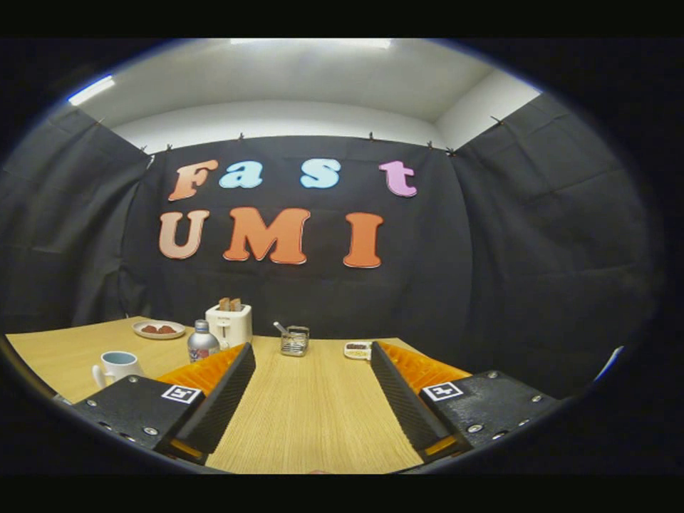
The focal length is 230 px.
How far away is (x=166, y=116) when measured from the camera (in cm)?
137.1

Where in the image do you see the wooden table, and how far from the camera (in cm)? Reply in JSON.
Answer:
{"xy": [299, 413], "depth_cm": 32.7}

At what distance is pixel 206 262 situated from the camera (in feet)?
2.978

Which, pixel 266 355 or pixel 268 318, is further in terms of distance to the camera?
pixel 268 318

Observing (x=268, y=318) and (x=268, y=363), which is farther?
(x=268, y=318)

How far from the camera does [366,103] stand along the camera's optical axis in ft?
5.939

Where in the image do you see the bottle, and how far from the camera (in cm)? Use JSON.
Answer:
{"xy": [201, 343], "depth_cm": 34.2}

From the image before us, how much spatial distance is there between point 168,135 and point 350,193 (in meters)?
1.772

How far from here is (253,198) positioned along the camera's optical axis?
971mm

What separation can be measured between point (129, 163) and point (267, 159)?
0.879 meters

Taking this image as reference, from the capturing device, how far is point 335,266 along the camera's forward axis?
0.963 meters

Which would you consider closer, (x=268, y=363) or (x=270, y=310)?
(x=268, y=363)

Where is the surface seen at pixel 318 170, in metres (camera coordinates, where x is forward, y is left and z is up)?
(1.032, 0.097, 0.466)

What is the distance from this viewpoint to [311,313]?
36.42 inches

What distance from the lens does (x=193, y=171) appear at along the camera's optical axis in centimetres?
97.1

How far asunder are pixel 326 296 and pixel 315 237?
286 mm

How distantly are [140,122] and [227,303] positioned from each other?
2.592 m

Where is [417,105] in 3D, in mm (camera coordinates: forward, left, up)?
(1750, -837, 1718)

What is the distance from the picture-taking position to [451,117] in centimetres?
168.5

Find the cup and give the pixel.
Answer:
(116, 366)
